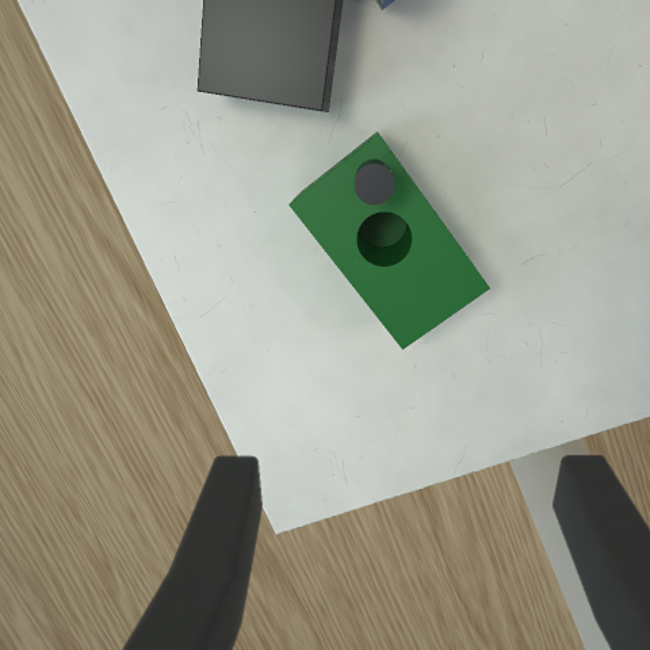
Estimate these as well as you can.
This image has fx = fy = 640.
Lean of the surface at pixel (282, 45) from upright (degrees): 90
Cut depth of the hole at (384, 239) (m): 0.055
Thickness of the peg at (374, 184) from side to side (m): 0.018
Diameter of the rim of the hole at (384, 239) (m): 0.029
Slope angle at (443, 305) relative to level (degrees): 0
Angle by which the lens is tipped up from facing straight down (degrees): 18
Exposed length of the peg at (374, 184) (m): 0.035
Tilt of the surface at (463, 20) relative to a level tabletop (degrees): 0
